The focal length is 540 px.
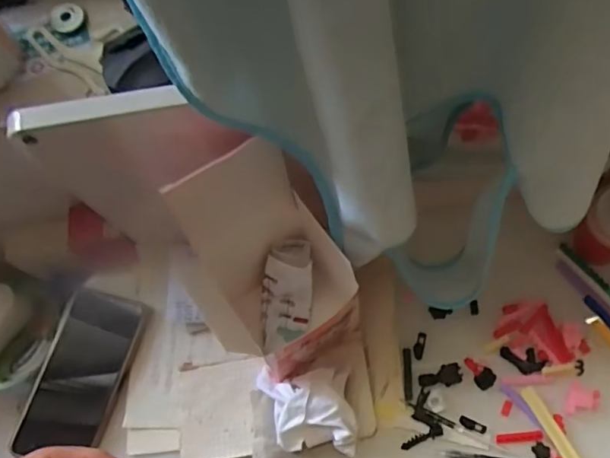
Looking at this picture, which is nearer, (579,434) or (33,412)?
(579,434)

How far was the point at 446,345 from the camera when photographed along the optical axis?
1.615 feet

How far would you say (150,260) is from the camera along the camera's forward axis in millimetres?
549

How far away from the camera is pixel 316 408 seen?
441 mm

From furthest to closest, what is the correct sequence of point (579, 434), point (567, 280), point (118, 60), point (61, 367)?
point (61, 367)
point (567, 280)
point (579, 434)
point (118, 60)

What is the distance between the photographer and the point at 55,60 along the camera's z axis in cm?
46.9

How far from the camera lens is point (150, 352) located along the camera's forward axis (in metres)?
0.540

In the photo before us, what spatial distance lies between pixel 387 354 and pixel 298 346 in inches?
4.13

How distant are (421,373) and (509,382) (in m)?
0.082

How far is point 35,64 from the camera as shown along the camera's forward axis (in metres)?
0.467

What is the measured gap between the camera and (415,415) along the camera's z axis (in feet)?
1.543

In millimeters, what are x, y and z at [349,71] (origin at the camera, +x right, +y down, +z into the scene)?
(21, -65, 243)

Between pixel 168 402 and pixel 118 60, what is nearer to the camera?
pixel 118 60

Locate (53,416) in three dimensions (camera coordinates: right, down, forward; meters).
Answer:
(-0.241, 0.187, 0.555)

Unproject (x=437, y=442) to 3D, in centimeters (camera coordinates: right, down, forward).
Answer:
(12.0, 19.3, 45.8)

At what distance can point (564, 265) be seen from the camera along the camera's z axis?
0.504 metres

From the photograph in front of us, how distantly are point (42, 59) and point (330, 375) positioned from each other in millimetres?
328

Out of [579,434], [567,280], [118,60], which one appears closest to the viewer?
[118,60]

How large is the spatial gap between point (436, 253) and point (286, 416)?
281 millimetres

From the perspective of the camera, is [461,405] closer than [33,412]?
Yes

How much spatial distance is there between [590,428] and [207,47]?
0.430 m

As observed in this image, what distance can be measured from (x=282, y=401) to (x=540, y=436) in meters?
0.234

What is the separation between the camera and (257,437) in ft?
1.564
